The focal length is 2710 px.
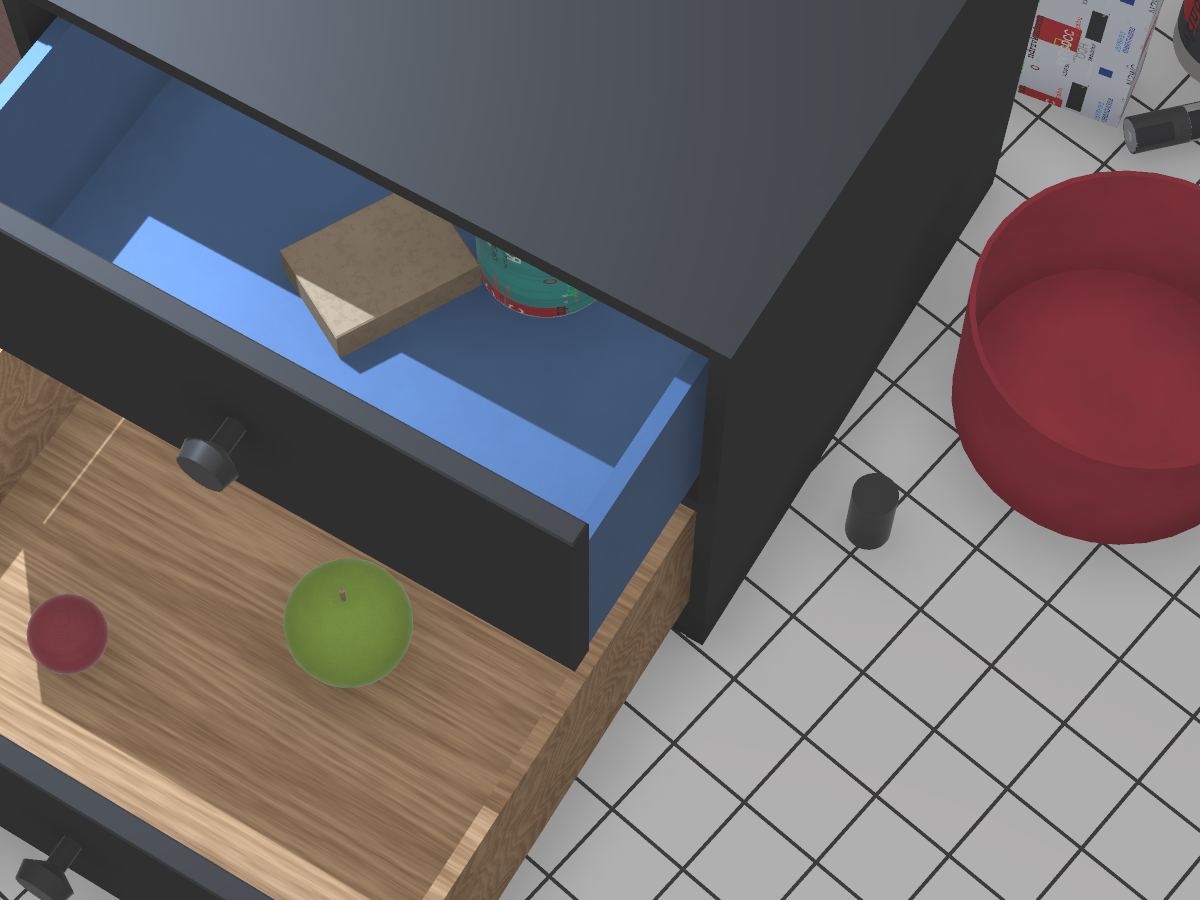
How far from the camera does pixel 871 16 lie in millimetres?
1173

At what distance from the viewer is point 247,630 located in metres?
1.363

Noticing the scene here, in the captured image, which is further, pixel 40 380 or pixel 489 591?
pixel 40 380

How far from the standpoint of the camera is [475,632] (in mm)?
1363

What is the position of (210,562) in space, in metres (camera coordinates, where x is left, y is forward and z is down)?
(0.198, 1.379, 0.057)

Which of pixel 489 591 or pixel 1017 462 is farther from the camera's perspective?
pixel 1017 462

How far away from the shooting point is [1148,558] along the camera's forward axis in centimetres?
139.6

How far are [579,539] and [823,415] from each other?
0.316 meters

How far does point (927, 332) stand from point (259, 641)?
0.393 m

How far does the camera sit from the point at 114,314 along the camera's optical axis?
3.756 ft

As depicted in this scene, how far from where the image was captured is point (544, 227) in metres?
1.126

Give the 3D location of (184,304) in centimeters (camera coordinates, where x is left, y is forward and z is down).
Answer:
(17.2, 112.2, -6.0)

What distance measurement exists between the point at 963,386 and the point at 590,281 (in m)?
0.336

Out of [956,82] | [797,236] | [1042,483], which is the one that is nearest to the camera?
[797,236]

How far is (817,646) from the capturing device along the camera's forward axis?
1.374m

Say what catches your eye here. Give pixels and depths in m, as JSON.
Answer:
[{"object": "battery", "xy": [1162, 128], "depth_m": 1.489}, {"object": "cylinder", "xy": [871, 511], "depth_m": 1.361}]

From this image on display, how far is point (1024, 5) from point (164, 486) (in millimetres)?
497

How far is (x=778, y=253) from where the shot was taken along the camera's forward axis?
1120mm
